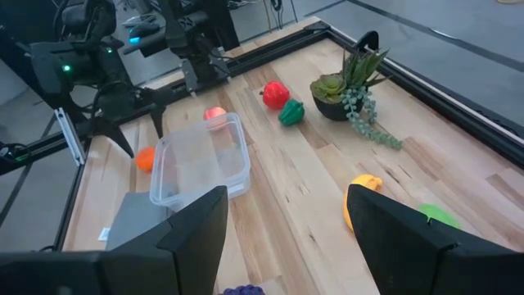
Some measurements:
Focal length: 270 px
The grey cloth at x=139, y=215 lies roughly 43.3 cm from the fingertips.
